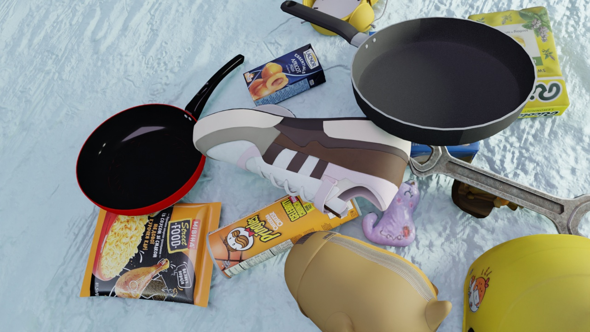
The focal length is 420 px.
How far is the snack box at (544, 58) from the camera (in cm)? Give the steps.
Edge pixels: (506, 10), (533, 117)
Real size across the view ≈ 16.7 cm
Apparent size = √((533 - 506)² + (117 - 10)²) = 110 px
Depth = focal length · real size / apparent size = 420 · 16.7 / 110 = 63.8 cm
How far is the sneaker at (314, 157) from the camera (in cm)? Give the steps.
Edge pixels: (203, 117), (388, 206)
Real size across the view ≈ 27.1 cm
Apparent size = √((388 - 203)² + (206 - 117)²) = 205 px
Depth = focal length · real size / apparent size = 420 · 27.1 / 205 = 55.5 cm
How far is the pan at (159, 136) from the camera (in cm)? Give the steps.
Edge pixels: (86, 196), (243, 56)
Real size across the view ≈ 36.1 cm
Apparent size = √((243 - 86)² + (196 - 56)²) = 210 px
Depth = focal length · real size / apparent size = 420 · 36.1 / 210 = 72.2 cm
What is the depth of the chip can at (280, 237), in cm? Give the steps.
Edge pixels: (216, 265), (353, 200)
Real size across the view ≈ 22.2 cm
Apparent size = √((353 - 216)² + (265 - 200)²) = 152 px
Depth = focal length · real size / apparent size = 420 · 22.2 / 152 = 61.3 cm
